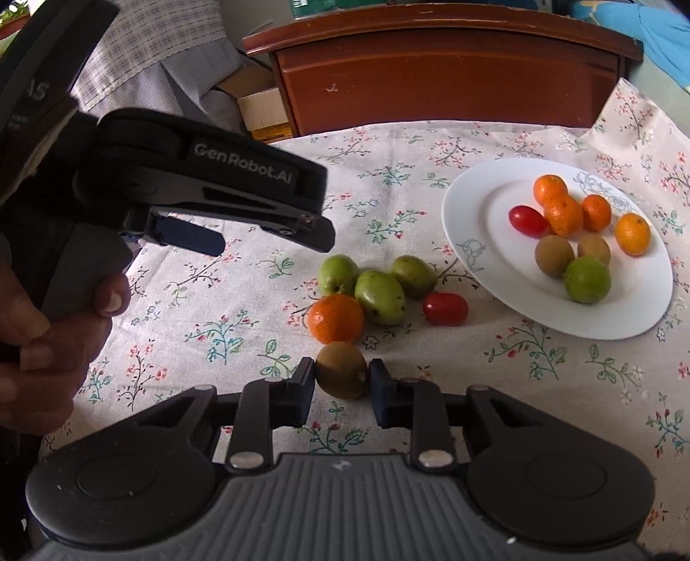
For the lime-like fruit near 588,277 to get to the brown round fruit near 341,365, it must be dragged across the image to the left.
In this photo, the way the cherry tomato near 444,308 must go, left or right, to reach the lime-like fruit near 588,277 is right.
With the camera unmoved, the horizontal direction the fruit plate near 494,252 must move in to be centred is left.
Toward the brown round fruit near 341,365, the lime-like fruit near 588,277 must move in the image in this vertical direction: down.
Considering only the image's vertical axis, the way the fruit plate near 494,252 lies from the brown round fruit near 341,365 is up.
